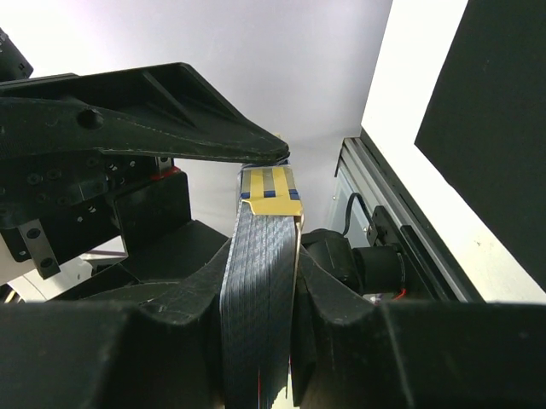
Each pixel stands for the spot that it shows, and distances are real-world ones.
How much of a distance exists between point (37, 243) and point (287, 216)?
0.147 metres

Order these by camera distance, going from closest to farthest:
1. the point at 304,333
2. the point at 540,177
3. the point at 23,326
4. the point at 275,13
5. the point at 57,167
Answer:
the point at 23,326 → the point at 304,333 → the point at 57,167 → the point at 540,177 → the point at 275,13

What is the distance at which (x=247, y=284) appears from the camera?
3.16 inches

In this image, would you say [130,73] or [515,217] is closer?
[130,73]

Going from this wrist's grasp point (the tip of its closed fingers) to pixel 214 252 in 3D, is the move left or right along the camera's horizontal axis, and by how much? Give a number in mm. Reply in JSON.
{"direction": "left", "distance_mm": 32}

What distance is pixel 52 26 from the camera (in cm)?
47.8

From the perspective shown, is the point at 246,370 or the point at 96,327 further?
the point at 246,370

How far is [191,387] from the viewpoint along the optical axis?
0.063 metres

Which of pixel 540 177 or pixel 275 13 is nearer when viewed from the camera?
pixel 540 177

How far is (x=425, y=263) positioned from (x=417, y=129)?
166mm

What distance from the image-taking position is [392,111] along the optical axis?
47.7 cm

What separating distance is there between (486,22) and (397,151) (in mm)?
190

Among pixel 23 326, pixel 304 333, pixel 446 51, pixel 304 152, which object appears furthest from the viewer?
pixel 304 152

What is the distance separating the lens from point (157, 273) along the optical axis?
191 mm

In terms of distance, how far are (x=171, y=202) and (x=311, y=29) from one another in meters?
0.431

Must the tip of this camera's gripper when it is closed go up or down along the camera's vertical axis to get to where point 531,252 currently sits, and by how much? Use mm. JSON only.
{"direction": "down", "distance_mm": 20}

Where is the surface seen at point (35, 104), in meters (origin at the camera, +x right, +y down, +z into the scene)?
(-0.088, -0.037, 0.124)

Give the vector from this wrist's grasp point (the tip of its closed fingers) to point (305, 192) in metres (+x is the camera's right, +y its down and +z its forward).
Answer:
(0.078, -0.041, 0.583)

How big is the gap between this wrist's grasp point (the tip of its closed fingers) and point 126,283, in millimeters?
88

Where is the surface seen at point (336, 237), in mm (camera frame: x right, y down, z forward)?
(82, 43, 422)

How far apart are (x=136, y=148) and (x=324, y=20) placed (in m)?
0.482

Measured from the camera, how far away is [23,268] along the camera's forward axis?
178 millimetres

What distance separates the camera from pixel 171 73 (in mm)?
176

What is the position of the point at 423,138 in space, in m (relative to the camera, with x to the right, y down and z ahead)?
(0.184, -0.079, 0.404)

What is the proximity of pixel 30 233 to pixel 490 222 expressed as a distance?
1.153 feet

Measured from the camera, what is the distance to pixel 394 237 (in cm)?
46.1

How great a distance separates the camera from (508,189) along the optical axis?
28.4 cm
